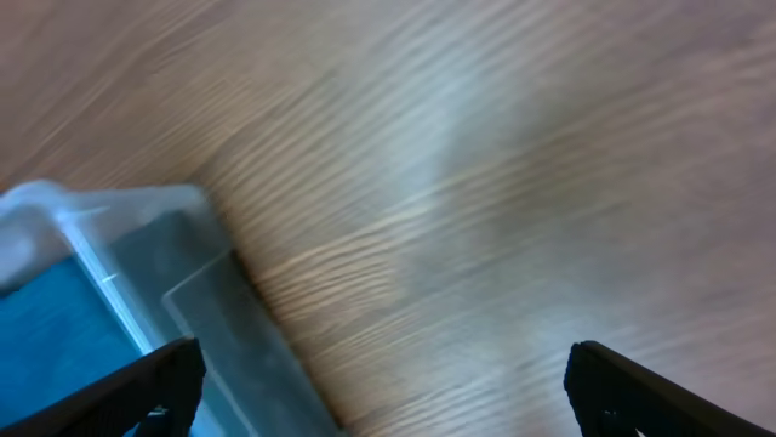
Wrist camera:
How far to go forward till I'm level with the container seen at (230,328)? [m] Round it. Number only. 0.18
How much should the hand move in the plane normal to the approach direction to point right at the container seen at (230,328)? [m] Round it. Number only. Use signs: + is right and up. (-0.13, -0.14)
